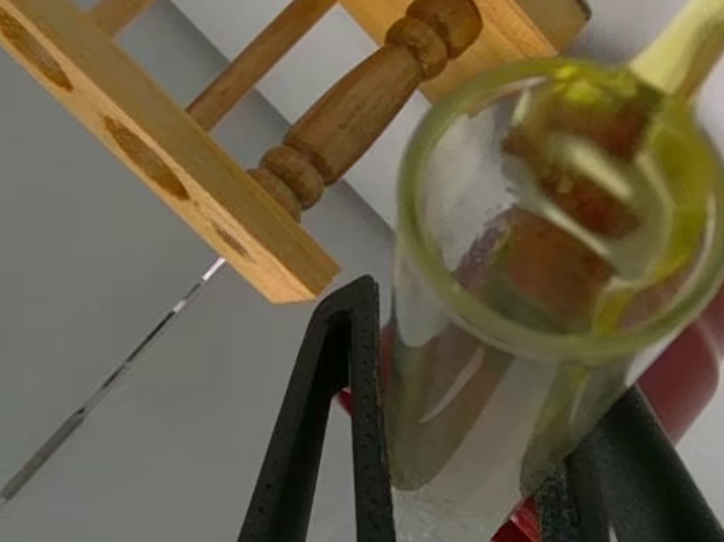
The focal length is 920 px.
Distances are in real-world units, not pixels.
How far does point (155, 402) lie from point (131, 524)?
0.053 m

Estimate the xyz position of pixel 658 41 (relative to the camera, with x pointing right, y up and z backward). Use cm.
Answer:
(6.1, 4.7, -19.1)

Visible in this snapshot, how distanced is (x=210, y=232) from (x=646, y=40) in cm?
10.0

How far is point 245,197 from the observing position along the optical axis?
17.3 centimetres

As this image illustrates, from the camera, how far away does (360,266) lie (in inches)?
16.57

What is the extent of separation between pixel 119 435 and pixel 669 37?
282 mm

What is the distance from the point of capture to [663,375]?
21.6cm

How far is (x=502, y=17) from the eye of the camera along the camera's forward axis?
201 mm

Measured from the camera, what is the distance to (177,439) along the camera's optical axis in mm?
393

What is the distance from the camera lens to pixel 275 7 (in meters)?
0.319

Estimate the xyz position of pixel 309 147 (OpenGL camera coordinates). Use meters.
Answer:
(-0.010, 0.025, -0.189)

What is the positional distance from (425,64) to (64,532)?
27.2 cm

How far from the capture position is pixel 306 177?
0.616 feet

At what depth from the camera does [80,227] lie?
0.382 metres

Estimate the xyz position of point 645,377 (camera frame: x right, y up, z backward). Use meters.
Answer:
(0.067, -0.025, -0.214)

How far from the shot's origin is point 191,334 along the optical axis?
1.297ft

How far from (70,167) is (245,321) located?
97 mm
